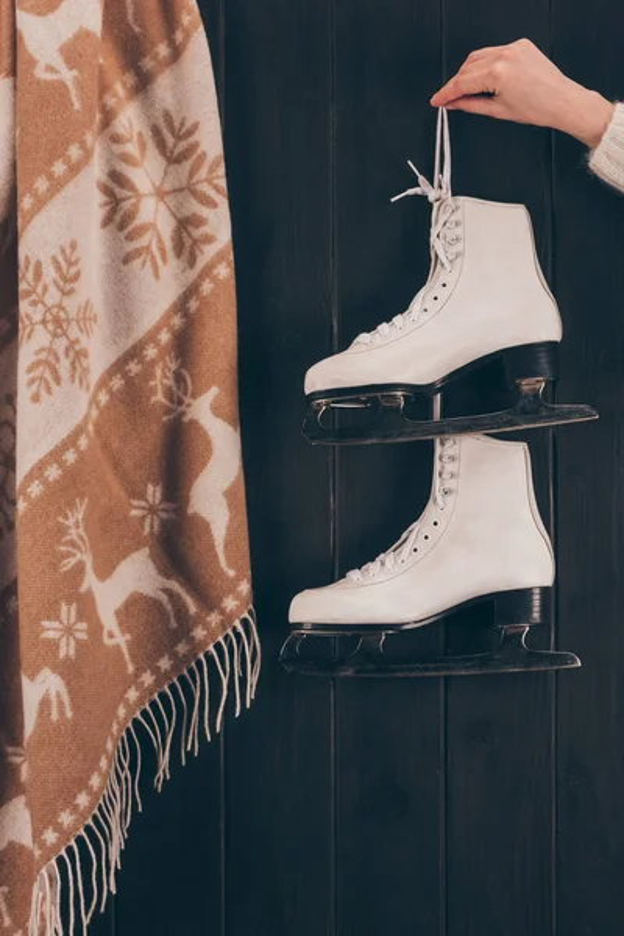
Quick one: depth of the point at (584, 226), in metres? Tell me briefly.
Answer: 1.41 m or so.
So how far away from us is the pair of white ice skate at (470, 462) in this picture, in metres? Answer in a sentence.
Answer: It's about 1.33 m away.
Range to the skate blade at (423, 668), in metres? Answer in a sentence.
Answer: I'd say 1.34 m.
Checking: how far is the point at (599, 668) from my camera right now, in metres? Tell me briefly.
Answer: Estimated at 1.40 m.
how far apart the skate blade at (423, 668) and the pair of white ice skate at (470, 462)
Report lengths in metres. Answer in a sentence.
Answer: That's roughly 0.20 m.
